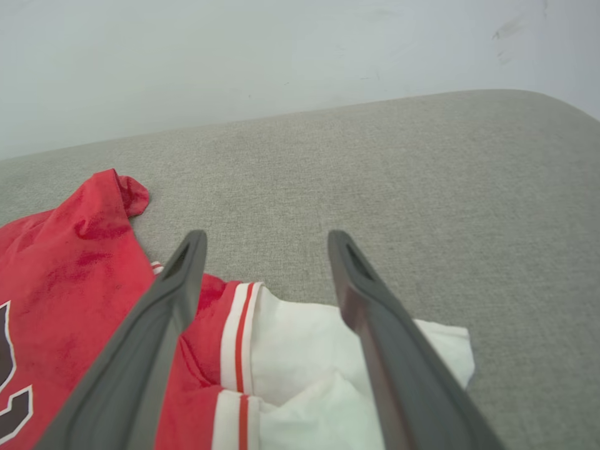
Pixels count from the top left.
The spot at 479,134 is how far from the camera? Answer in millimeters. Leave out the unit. 320
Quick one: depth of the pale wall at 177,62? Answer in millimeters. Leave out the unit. 513
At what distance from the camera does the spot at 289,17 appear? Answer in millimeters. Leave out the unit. 484
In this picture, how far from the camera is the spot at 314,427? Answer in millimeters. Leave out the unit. 130
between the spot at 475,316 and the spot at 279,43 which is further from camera spot at 279,43
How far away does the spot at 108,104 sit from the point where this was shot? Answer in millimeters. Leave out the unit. 548
